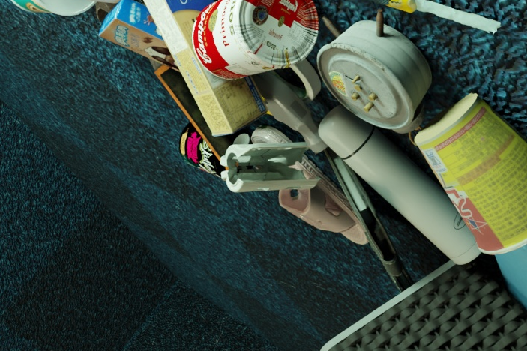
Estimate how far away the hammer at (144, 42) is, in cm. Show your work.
Edges: (109, 4), (215, 174)
Actual size parallel to the image plane ≈ 28.4 cm
Apparent size = √((215 - 109)² + (174 - 4)²) = 200 px
Focal length ≈ 690 px
Distance from the camera = focal length × actual size / apparent size = 690 × 28.4 / 200 = 98.0 cm
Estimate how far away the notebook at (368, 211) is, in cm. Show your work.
Edges: (330, 149), (404, 290)
Actual size parallel to the image plane ≈ 19.7 cm
Apparent size = √((404 - 330)² + (290 - 149)²) = 159 px
Distance from the camera = focal length × actual size / apparent size = 690 × 19.7 / 159 = 85.5 cm
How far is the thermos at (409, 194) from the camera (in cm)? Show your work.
Edges: (326, 113), (478, 254)
Actual size parallel to the image plane ≈ 23.2 cm
Apparent size = √((478 - 326)² + (254 - 113)²) = 207 px
Distance from the camera = focal length × actual size / apparent size = 690 × 23.2 / 207 = 77.3 cm
